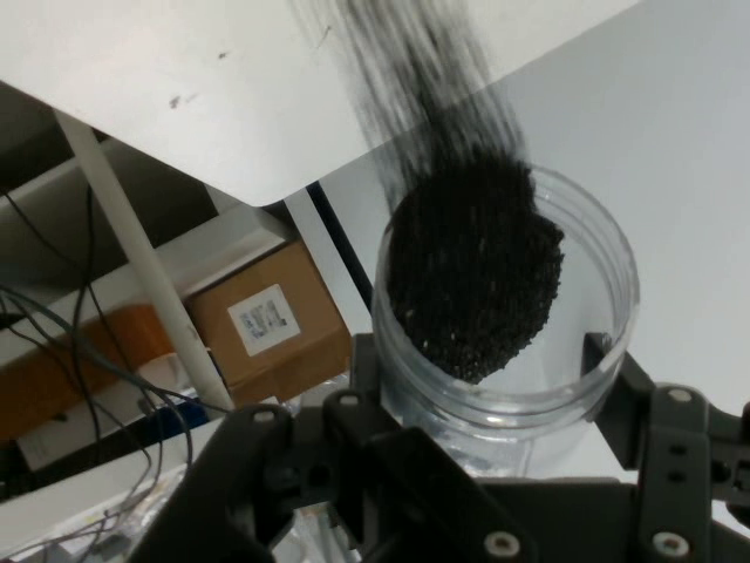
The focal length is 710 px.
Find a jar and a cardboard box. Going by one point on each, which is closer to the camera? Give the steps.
Jar: pixel (506, 425), depth ≈ 15.9 cm
Cardboard box: pixel (272, 327), depth ≈ 121.8 cm
Depths: 15.9 < 121.8
Answer: jar
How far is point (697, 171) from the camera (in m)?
0.886
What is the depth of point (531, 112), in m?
0.928
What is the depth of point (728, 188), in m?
0.881
